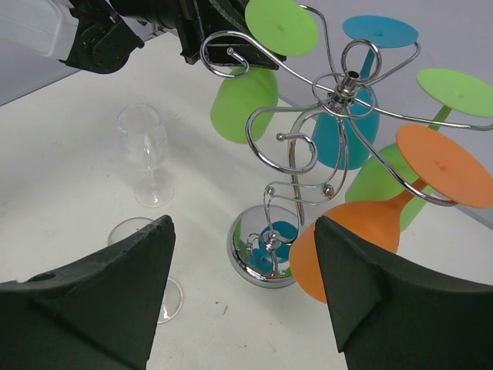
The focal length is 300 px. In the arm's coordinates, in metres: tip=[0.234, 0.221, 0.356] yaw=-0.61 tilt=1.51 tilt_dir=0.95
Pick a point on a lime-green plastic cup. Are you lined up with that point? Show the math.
Lime-green plastic cup: at (252, 92)
Where the gripper would land if lowered vertically: (214, 338)
Error right in the image ≈ 0.018 m
Error up in the image ≈ 0.219 m
Image right, in the arm's axes = (cos(yaw), sin(yaw)) = (cos(-0.61), sin(-0.61)) = (0.820, -0.573)
Image up, in the arm's axes = (-sin(yaw), cos(yaw)) = (0.573, 0.820)
Move = error right × image right + error up × image up = 0.018 × (0.820, -0.573) + 0.219 × (0.573, 0.820) = (0.140, 0.169) m
Goal = tip + move = (0.234, 0.221) + (0.140, 0.169) = (0.374, 0.390) m
Length of the move = √(0.140² + 0.169²) = 0.219 m
Lined up (within 0.02 m)? 0.219 ≥ 0.02, so no
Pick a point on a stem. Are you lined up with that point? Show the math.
Stem: at (444, 112)
Where the gripper would land if lowered vertically: (214, 338)
Error right in the image ≈ 0.172 m
Error up in the image ≈ 0.126 m
Image right, in the arm's axes = (cos(yaw), sin(yaw)) = (cos(-0.61), sin(-0.61)) = (0.820, -0.573)
Image up, in the arm's axes = (-sin(yaw), cos(yaw)) = (0.573, 0.820)
Move = error right × image right + error up × image up = 0.172 × (0.820, -0.573) + 0.126 × (0.573, 0.820) = (0.213, 0.005) m
Goal = tip + move = (0.234, 0.221) + (0.213, 0.005) = (0.447, 0.226) m
Length of the move = √(0.213² + 0.005²) = 0.213 m
Lined up (within 0.02 m)? 0.213 ≥ 0.02, so no
